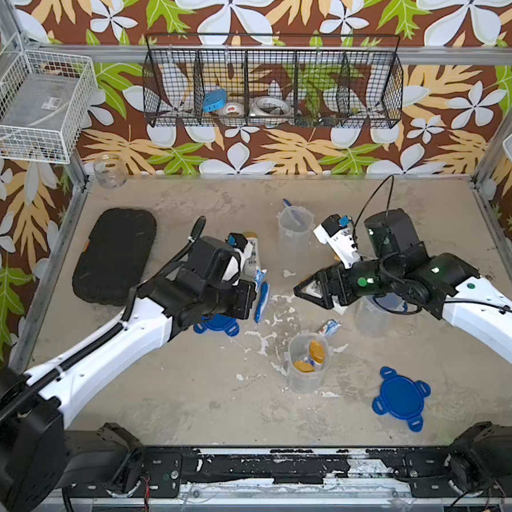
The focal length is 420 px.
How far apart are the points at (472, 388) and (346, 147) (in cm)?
67.7
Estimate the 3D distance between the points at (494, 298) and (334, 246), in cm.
25.2
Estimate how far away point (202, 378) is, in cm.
87.1
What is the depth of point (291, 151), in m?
1.202
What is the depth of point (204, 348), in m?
0.918
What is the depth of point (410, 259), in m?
0.614
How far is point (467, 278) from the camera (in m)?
0.554
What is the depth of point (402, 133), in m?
1.156
